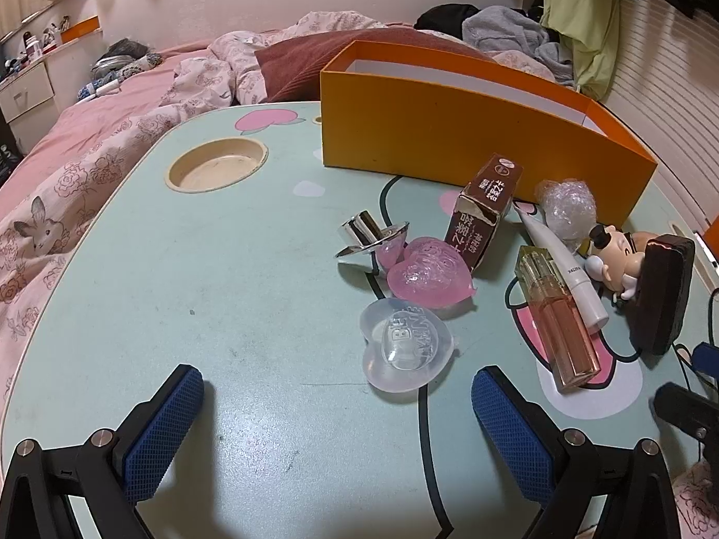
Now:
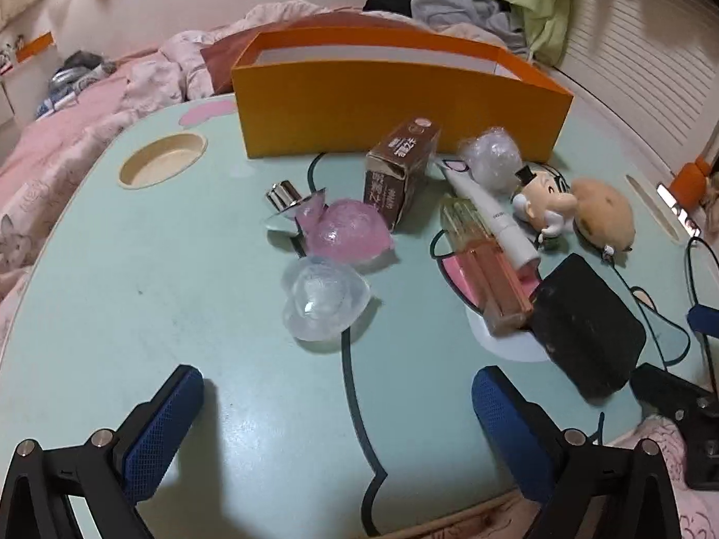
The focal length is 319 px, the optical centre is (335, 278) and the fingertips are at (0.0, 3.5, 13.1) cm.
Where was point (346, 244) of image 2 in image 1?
[430, 289]
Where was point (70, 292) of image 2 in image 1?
[112, 296]
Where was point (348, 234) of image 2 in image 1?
[433, 279]
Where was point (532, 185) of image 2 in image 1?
[610, 248]
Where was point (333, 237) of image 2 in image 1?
[416, 279]
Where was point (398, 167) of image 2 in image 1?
[491, 213]
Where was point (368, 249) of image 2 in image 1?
[451, 296]
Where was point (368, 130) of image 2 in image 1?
[447, 161]
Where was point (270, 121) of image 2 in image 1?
[353, 136]
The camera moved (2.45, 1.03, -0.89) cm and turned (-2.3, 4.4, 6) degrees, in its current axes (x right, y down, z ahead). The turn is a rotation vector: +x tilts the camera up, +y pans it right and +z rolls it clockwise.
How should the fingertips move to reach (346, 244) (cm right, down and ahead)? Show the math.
Same point in image 1: (430, 289)
Lens distortion: small
Without the rotation = (430, 289) rotated by (2.3, -4.4, -6) degrees = (404, 268)
Parallax in x = 404 - 346 = 58 px
Pixels from centre = 404 - 335 = 69 px
Depth = (focal length * move right - pixels from centre * move ahead) / parallax = (319 * 2.45 - 69 * (-0.89)) / 58 = (781.55 - (-61.41)) / 58 = 842.96 / 58 = 14.5 cm
Right of the camera = (x - centre x) * depth / focal length = (346 - 335) * 14.5 / 319 = 0.5 cm
Down from the camera = (y - centre y) * depth / focal length = (244 - 278) * 14.5 / 319 = -1.5 cm
From the fingertips = (right, down, depth) - fingertips = (0.5, -1.5, 14.5) - (0.0, 3.5, 13.1) = (0.5, -5.0, 1.4) cm
Would the fingertips close on that exact spot? no
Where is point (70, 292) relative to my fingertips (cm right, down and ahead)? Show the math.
Same point in image 1: (112, 296)
Lens distortion: too large to triangulate
Estimated depth ≈ 13.8 cm
Right of the camera ≈ -15.4 cm
Down from the camera ≈ 0.8 cm
From the fingertips = (right, down, depth) - fingertips = (-15.4, 0.8, 13.8) - (0.0, 3.5, 13.1) = (-15.4, -2.7, 0.7) cm
Would the fingertips close on that exact spot? no
